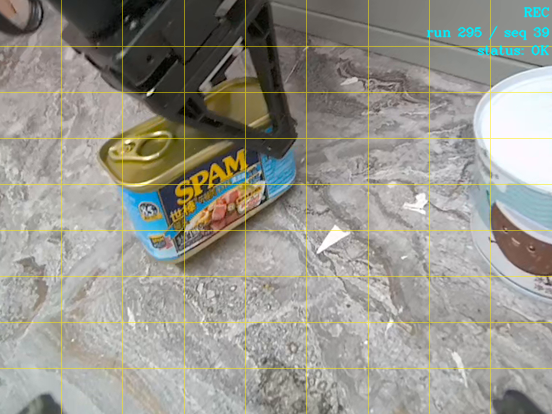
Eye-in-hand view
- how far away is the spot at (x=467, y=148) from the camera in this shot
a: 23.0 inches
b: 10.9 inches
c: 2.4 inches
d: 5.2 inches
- b
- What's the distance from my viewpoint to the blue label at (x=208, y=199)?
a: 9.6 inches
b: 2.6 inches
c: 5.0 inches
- a
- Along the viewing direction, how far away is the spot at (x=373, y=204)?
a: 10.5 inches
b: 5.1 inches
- a
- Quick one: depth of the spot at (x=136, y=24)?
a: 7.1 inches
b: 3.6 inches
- a
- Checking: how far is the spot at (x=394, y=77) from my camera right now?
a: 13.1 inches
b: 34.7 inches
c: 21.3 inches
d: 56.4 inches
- a
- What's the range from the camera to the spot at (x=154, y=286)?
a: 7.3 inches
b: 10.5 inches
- b
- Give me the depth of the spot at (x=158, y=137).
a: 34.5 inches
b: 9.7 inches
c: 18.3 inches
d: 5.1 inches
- b
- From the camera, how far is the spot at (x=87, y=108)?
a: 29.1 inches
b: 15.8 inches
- b
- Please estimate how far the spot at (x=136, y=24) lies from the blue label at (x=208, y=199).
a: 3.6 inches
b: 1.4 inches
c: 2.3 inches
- a
